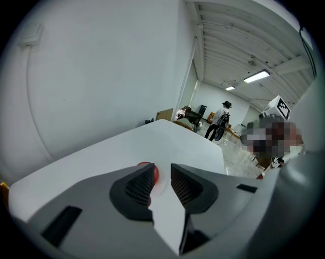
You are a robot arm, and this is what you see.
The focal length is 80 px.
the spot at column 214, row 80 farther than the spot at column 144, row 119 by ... 313.6 cm
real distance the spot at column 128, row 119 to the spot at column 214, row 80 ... 577.6 cm
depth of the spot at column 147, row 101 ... 71.1 cm
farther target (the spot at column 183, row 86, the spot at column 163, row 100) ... the spot at column 183, row 86
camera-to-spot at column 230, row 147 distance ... 287.5 cm
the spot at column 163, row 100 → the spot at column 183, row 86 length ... 78.6 cm
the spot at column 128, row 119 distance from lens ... 58.7 cm
